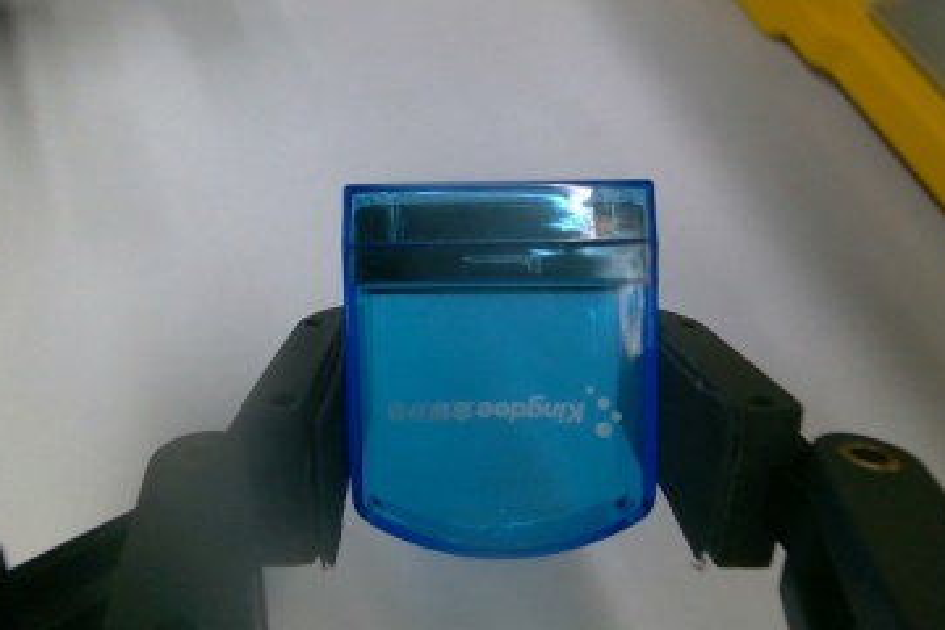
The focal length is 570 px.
The small blue translucent box located at <500, 271> is approximately 4.1 centimetres in width.
